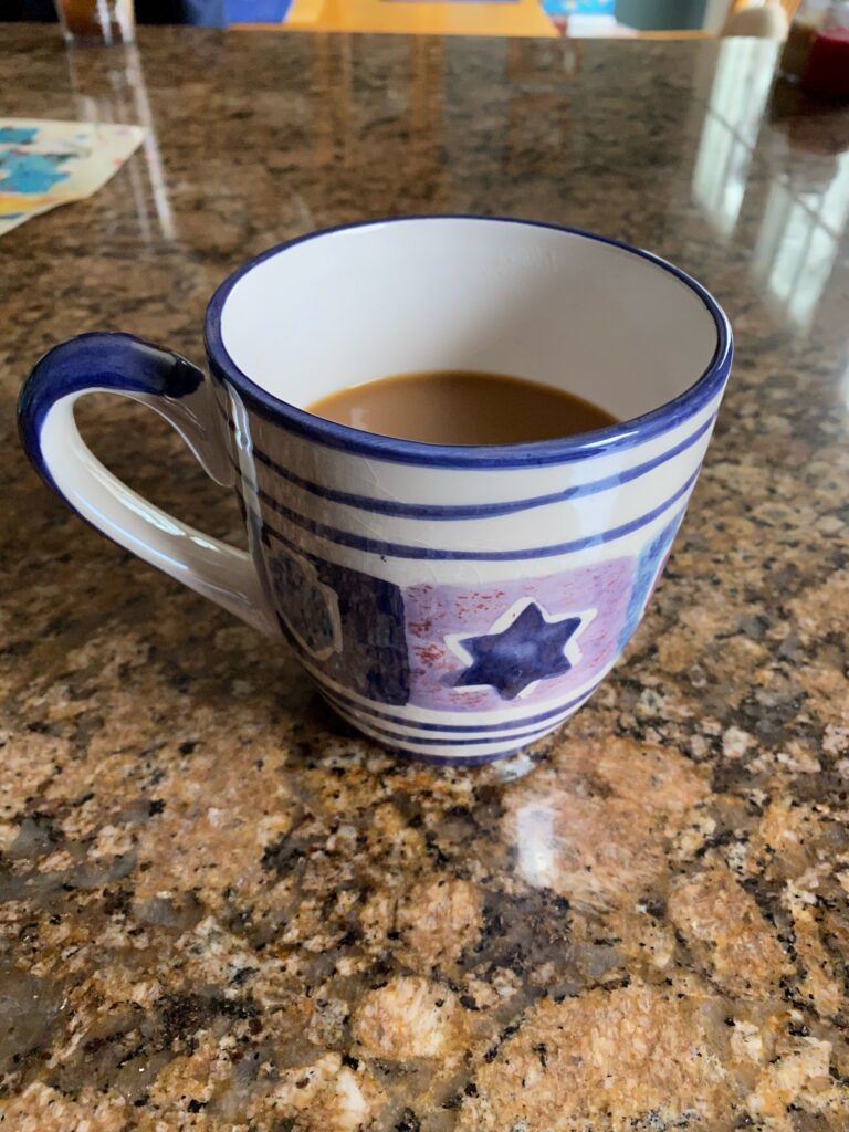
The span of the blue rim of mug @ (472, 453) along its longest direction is 9.2 cm.
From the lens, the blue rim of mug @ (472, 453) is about 25.6 cm away.
